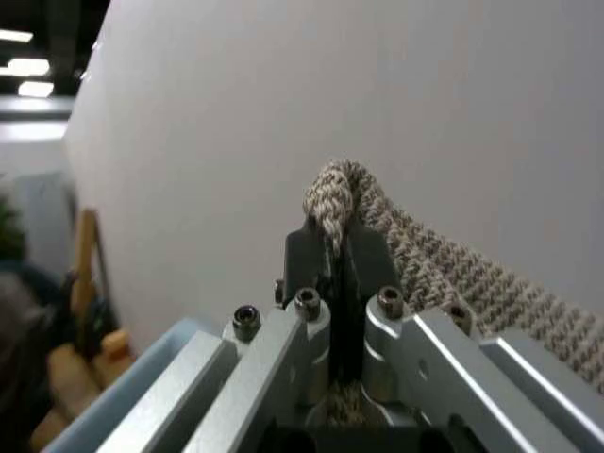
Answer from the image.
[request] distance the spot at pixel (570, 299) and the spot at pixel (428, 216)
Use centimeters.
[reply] That's roughly 20.7 cm.
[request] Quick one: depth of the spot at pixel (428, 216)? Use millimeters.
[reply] 532 mm or so.
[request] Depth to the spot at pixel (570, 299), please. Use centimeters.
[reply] About 40.4 cm from the camera.
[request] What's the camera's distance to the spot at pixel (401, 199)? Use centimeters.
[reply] The depth is 56.6 cm.
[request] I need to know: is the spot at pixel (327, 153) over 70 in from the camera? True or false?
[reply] false
